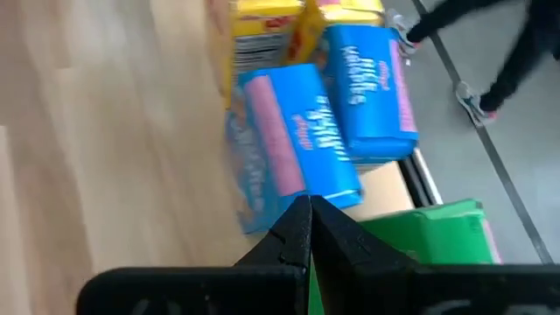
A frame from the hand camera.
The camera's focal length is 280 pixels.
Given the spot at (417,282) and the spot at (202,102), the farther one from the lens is the spot at (202,102).
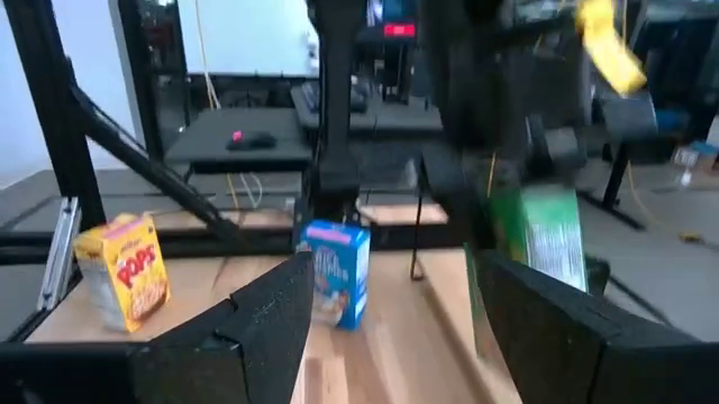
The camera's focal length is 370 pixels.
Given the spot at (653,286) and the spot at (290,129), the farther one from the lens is the spot at (653,286).
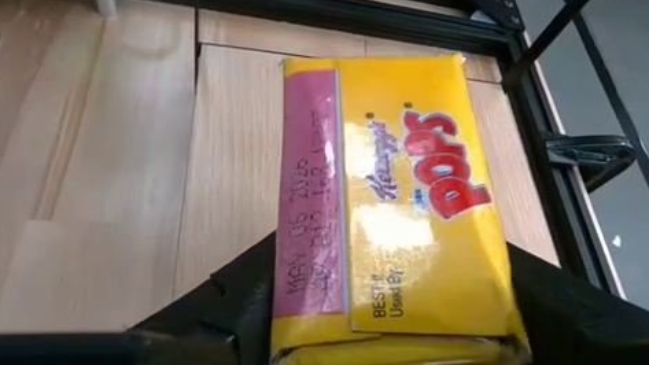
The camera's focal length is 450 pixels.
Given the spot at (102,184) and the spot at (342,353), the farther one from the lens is the spot at (102,184).
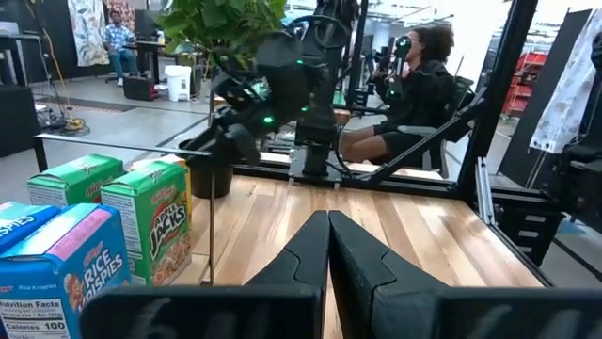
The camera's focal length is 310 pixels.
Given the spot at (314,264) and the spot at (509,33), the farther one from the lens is the spot at (509,33).
